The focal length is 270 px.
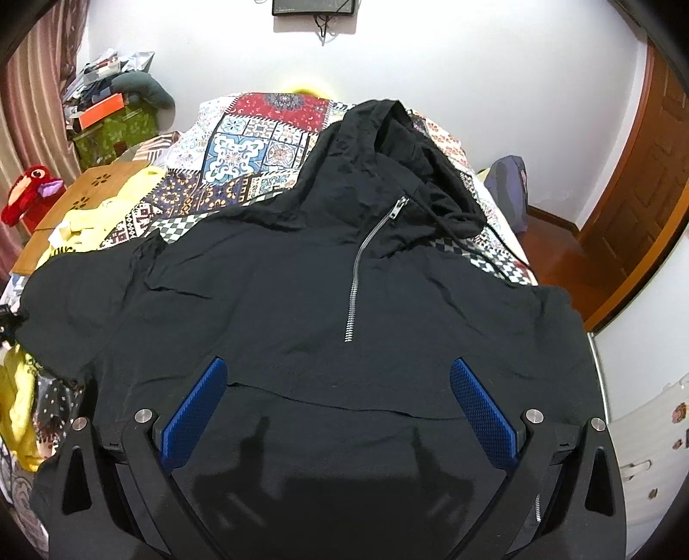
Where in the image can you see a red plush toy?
(30, 193)

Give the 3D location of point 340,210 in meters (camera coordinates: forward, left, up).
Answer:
(0.310, -0.007, 0.093)

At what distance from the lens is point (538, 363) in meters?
0.239

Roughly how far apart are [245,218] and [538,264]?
1475 millimetres

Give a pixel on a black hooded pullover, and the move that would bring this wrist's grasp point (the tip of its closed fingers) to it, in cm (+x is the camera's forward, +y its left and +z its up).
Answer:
[302,292], offset (12.8, 3.3, 3.1)

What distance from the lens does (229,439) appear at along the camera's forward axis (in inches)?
5.79

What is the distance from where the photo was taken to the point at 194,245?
10.97 inches

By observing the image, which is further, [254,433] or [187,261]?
[187,261]

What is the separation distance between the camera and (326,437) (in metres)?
0.161

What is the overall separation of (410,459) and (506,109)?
1.670m

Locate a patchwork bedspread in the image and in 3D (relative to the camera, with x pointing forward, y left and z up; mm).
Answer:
(250, 146), at (511, 190, 317)

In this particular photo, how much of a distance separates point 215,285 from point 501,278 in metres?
0.372

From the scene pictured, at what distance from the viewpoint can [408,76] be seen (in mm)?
1000

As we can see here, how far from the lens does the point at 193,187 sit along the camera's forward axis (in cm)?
49.8

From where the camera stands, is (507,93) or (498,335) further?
(507,93)

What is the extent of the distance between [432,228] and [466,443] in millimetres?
262

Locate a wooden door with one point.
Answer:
[646, 180]

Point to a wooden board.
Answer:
(91, 189)

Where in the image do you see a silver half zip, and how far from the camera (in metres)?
(354, 289), 0.272 metres

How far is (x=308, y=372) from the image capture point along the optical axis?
0.655 ft

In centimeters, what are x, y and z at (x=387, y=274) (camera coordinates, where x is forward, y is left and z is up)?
(30.0, -6.1, 1.5)

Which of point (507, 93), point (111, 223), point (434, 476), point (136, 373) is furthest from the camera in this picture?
point (507, 93)

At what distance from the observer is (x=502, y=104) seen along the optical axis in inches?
38.57
